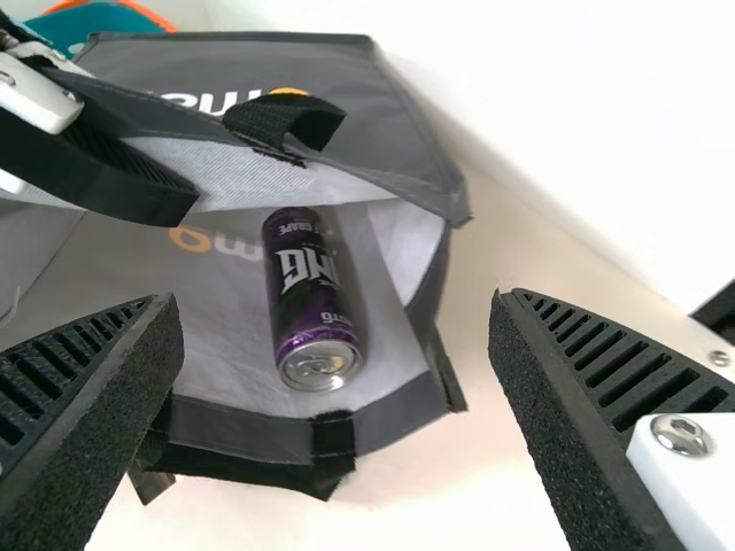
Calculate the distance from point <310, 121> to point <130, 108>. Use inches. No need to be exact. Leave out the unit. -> 3
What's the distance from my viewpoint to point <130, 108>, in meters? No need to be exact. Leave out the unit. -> 0.20
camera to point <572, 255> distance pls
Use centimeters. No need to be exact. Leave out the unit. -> 43
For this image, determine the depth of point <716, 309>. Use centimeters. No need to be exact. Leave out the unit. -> 37
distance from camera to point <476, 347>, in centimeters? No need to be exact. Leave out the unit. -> 39
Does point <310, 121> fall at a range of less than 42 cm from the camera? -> Yes.
